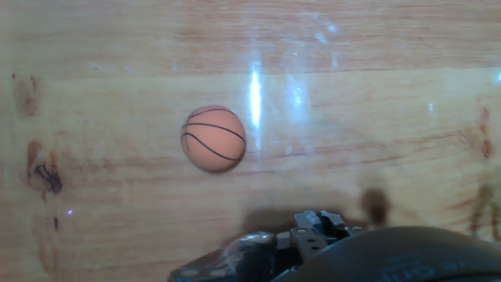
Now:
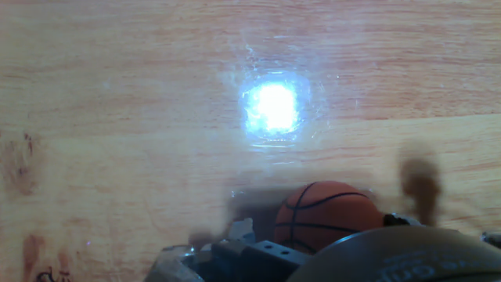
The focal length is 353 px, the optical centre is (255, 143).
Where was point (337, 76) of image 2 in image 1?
[231, 46]
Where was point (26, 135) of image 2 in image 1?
[31, 77]
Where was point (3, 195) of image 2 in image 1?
[15, 115]
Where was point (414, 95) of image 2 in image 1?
[278, 59]
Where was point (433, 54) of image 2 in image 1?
[291, 34]
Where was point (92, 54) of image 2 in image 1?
[75, 27]
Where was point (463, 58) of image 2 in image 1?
[310, 37]
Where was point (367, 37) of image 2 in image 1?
[250, 21]
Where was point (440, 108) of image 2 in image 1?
[294, 68]
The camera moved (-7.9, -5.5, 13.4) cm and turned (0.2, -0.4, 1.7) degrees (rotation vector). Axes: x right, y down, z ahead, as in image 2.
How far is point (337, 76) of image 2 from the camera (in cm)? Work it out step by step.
Match in image 1: (231, 46)
Lens distortion: small
Without the rotation = (231, 46) rotated by (-0.2, 0.4, -1.7) degrees = (231, 48)
Shift in x = 231 - 337 = -106 px
Pixels from centre = 231 - 255 = -24 px
Depth = (focal length * move right - pixels from centre * move ahead) / shift = (353 * (-7.9) - (-24) * 13.4) / (-106) = (-2788.7 - (-321.6)) / (-106) = -2467.1 / (-106) = 23.3 cm
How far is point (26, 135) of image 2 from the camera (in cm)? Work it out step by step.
Match in image 1: (31, 77)
Lens distortion: small
Without the rotation = (31, 77) rotated by (-0.2, 0.4, -1.7) degrees = (33, 85)
Shift in y = 85 - 135 = -50 px
Pixels from centre = 85 - 143 = -58 px
Depth = (focal length * move down - pixels from centre * move ahead) / shift = (353 * (-5.5) - (-58) * 13.4) / (-50) = (-1941.5 - (-777.2)) / (-50) = -1164.3 / (-50) = 23.3 cm
